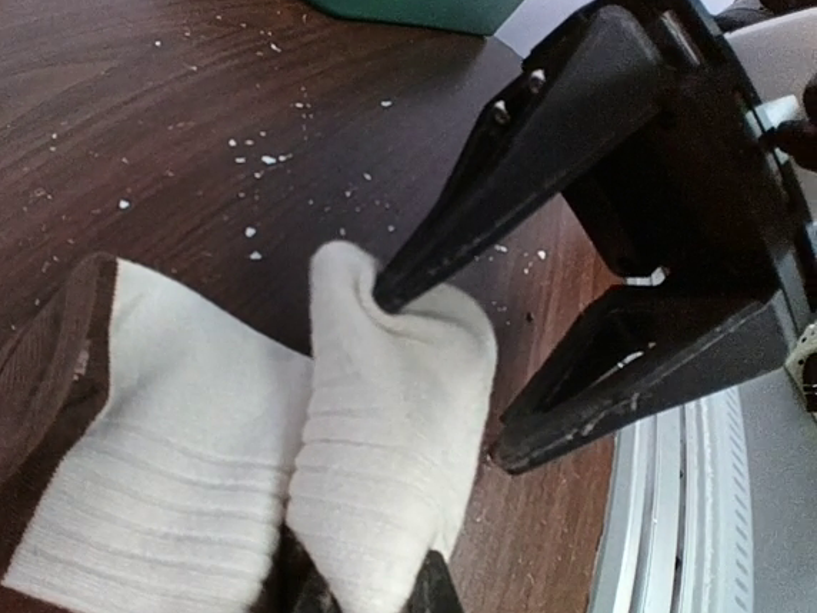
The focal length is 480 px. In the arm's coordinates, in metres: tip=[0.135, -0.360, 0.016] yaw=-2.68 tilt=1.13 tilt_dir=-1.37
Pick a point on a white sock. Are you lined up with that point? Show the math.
White sock: pixel (386, 462)
Going straight down, the gripper lands at: (377, 571)
Gap right in the image ≈ -0.009 m
Gap up in the image ≈ 0.018 m
Image right, in the arm's axes = (cos(yaw), sin(yaw)) = (cos(-2.68), sin(-2.68)) = (-0.895, -0.445)
Image up, in the arm's axes = (-sin(yaw), cos(yaw)) = (0.445, -0.895)
Move = gap right · image right + gap up · image up = -0.009 · (-0.895, -0.445) + 0.018 · (0.445, -0.895) = (0.016, -0.012) m
Goal = tip + move = (0.135, -0.360) + (0.016, -0.012) = (0.151, -0.372) m
Distance to move = √(0.016² + (-0.012)²) = 0.02000 m
Lined up (within 0.02 m)? 0.02000 ≥ 0.02, so no
